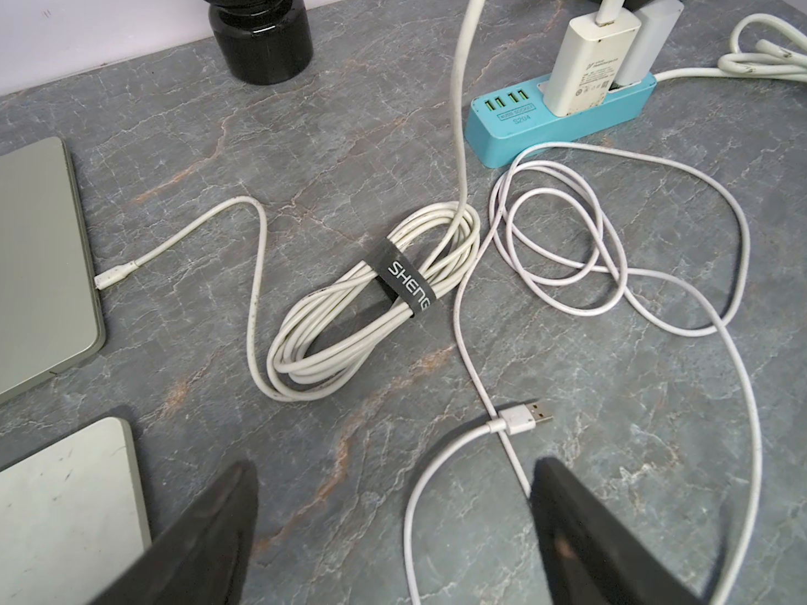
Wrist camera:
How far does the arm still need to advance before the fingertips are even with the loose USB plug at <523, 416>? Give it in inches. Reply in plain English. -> The approach-axis offset between the TCP and the loose USB plug at <523, 416> is 3.7 inches.
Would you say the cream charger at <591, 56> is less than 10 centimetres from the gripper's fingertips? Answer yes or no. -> No.
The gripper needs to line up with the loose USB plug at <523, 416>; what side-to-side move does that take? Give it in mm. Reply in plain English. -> Lining my fingers up with the loose USB plug at <523, 416> takes a sideways move of 81 millimetres right.
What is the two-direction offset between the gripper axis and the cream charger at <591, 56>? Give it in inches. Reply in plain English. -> The sideways and vertical offset from the gripper's axis to the cream charger at <591, 56> is 5.6 inches right and 3.8 inches up.
